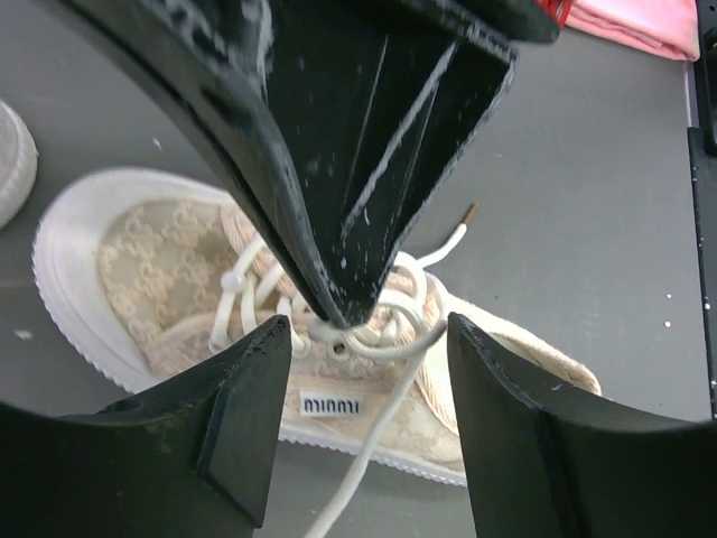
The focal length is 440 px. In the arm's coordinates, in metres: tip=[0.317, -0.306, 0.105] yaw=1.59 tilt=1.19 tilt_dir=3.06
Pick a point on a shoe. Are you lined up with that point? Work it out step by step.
Shoe: pixel (18, 154)
Where the gripper would land, going straight down: (367, 326)
Error right in the picture ≈ -0.148 m
Error up in the picture ≈ 0.082 m
Picture right, in the arm's axes = (cos(yaw), sin(yaw)) = (cos(1.59), sin(1.59)) = (-0.019, 1.000)
Picture up, in the arm's axes = (-sin(yaw), cos(yaw)) = (-1.000, -0.019)
Move = error right × picture right + error up × picture up = -0.148 × (-0.019, 1.000) + 0.082 × (-1.000, -0.019) = (-0.079, -0.150) m
Target = tip + move = (0.317, -0.306) + (-0.079, -0.150) = (0.238, -0.456) m
Length of the move = √((-0.079)² + (-0.150)²) = 0.170 m
Lined up (within 0.02 m)? 0.170 ≥ 0.02, so no
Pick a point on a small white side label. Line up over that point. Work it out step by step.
Small white side label: pixel (317, 404)
Where the gripper would land, going straight down: (367, 326)
Error right in the picture ≈ -0.012 m
Error up in the picture ≈ -0.026 m
Picture right, in the arm's axes = (cos(yaw), sin(yaw)) = (cos(1.59), sin(1.59)) = (-0.019, 1.000)
Picture up, in the arm's axes = (-sin(yaw), cos(yaw)) = (-1.000, -0.019)
Move = error right × picture right + error up × picture up = -0.012 × (-0.019, 1.000) + (-0.026) × (-1.000, -0.019) = (0.026, -0.012) m
Target = tip + move = (0.317, -0.306) + (0.026, -0.012) = (0.343, -0.318) m
Length of the move = √(0.026² + (-0.012)²) = 0.029 m
Already lined up (within 0.02 m)? 0.029 ≥ 0.02, so no
